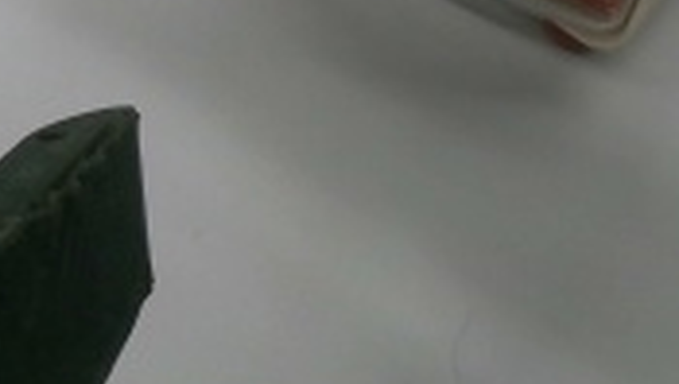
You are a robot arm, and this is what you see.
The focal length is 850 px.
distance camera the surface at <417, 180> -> 18.1 cm
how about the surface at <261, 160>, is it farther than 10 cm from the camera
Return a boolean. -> True
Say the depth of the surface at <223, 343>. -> 16.3 cm
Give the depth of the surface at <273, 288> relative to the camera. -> 16.9 cm
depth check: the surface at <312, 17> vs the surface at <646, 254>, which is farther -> The surface at <312, 17>
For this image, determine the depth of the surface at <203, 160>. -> 18.2 cm
